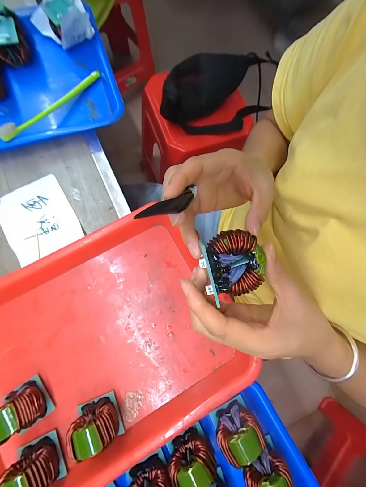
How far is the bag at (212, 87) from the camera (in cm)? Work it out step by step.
Edge pixels: (160, 107), (270, 107)
Physical size ≈ 30.5 cm
Size in the image = 270 - 160 = 110 px
Focal length ≈ 210 px
Depth = focal length · physical size / size in the image = 210 · 30.5 / 110 = 58.2 cm
